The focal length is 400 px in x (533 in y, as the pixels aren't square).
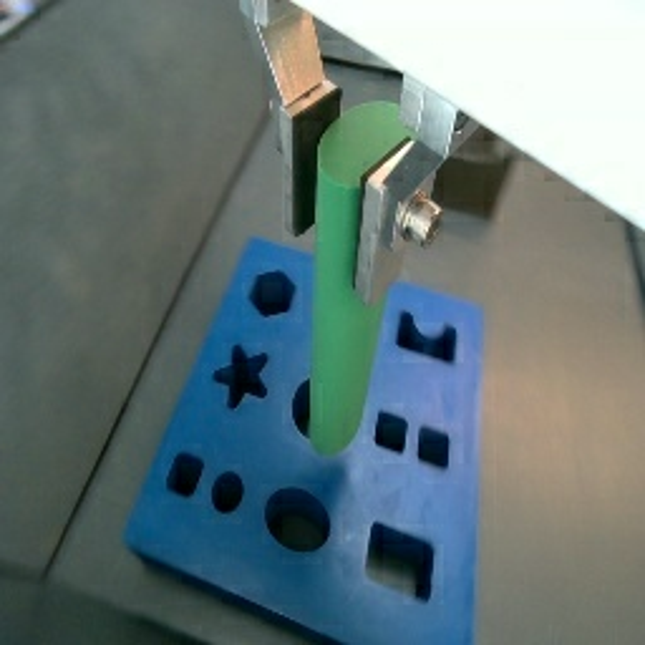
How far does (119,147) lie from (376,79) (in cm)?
41.9

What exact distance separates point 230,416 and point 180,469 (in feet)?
0.15

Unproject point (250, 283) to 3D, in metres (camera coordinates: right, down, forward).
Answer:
(-0.059, -0.029, 0.365)

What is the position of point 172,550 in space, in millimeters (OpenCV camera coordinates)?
(-94, 111, 257)

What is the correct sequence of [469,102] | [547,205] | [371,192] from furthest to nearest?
1. [547,205]
2. [371,192]
3. [469,102]

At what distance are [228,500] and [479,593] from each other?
0.648 feet

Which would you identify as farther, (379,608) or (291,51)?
(379,608)

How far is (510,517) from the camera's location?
0.32m

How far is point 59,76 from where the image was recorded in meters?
0.36

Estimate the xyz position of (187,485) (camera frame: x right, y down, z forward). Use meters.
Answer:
(-0.101, 0.095, 0.313)

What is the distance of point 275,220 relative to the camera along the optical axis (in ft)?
1.57

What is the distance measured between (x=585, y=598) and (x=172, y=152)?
1.617 feet

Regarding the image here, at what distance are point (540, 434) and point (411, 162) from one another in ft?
1.05

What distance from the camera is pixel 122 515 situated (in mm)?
315

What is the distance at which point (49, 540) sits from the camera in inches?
11.68

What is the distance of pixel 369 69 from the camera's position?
0.65m

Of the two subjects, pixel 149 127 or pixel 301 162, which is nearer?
pixel 301 162

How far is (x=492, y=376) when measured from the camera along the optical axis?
0.38 m

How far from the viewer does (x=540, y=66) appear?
6.4 centimetres

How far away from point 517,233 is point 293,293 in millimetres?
294

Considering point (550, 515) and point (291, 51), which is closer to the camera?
point (291, 51)

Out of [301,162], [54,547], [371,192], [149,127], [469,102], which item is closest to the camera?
[469,102]

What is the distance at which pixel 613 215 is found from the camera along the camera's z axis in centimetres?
49.6
